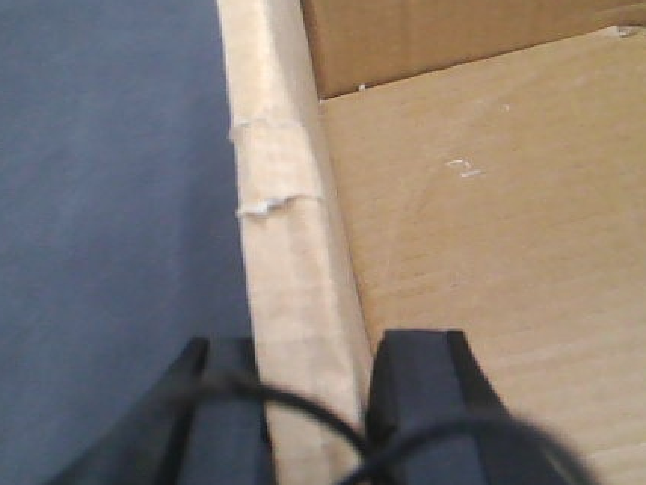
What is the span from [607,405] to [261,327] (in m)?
0.21

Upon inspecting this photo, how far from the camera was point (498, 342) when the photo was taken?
11.41 inches

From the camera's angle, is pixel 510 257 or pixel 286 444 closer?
pixel 286 444

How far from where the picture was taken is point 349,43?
331 millimetres

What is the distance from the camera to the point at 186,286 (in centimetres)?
48.7

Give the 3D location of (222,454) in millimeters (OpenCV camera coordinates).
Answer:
(-11, 24, 86)

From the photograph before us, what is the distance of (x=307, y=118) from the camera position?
127mm

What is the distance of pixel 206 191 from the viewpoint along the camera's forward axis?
51.8cm

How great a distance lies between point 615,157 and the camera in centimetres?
32.0

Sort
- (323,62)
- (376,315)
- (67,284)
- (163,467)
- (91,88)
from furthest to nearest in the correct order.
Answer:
(91,88) → (67,284) → (323,62) → (376,315) → (163,467)

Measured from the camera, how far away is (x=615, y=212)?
312 millimetres

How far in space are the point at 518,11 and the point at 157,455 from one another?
0.30 m

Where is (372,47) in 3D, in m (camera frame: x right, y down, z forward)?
(0.023, -0.090, 0.336)

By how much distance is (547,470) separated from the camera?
0.08 meters

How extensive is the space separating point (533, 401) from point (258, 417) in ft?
0.66

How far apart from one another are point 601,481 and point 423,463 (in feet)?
0.63

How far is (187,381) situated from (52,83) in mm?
590

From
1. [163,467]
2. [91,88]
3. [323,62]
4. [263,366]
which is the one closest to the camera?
[163,467]

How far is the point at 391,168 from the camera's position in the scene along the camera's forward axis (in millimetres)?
333

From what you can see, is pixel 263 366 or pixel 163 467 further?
pixel 263 366

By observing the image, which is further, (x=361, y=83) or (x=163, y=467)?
(x=361, y=83)

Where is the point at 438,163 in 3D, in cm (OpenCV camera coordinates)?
(5.2, -3.5, 33.1)

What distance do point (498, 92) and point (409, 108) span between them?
42 mm
